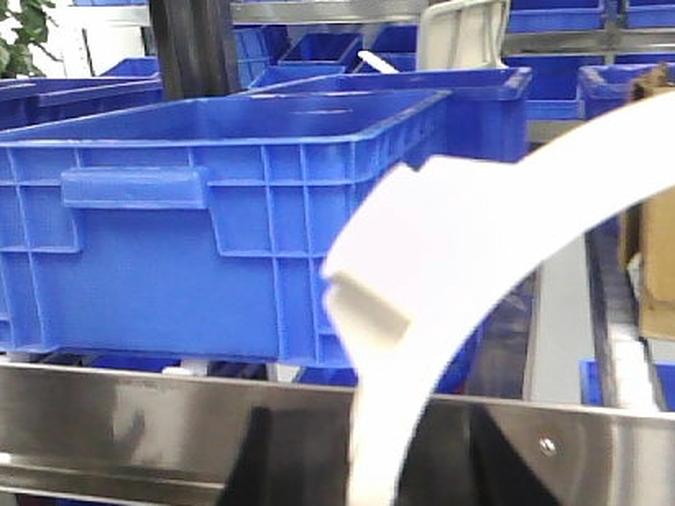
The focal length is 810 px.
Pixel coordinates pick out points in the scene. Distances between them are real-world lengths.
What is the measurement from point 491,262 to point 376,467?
27mm

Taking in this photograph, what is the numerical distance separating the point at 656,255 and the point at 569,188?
1.762 ft

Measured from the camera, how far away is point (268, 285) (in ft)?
1.83

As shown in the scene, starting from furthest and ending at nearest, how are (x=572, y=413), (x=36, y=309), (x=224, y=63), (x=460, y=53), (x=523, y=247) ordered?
(x=460, y=53)
(x=224, y=63)
(x=36, y=309)
(x=572, y=413)
(x=523, y=247)

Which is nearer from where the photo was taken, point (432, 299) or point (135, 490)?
point (432, 299)

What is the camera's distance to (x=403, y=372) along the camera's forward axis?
9.5 cm

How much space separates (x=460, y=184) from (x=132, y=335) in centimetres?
53.6

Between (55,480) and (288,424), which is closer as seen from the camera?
(288,424)

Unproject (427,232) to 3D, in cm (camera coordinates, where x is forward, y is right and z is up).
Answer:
(9.8, 1.1, 0.2)

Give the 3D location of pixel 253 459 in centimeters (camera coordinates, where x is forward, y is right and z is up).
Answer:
(10.2, -1.0, -2.5)

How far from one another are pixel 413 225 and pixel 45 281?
0.54m

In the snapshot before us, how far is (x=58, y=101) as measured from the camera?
1094 millimetres

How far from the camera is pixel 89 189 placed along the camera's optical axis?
0.55 metres

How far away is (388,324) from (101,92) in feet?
3.79

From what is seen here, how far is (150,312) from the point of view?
0.59 metres

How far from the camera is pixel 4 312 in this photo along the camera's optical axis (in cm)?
60.7

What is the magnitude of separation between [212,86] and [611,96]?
0.59m

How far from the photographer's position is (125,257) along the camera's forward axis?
1.886 feet

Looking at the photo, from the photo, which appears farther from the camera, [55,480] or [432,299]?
[55,480]

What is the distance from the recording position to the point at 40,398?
0.61 m

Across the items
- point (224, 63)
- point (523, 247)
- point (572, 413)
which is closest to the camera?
point (523, 247)

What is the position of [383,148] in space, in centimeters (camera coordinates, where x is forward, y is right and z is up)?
(56.8, 3.2, 7.3)

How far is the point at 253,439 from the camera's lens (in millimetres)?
106
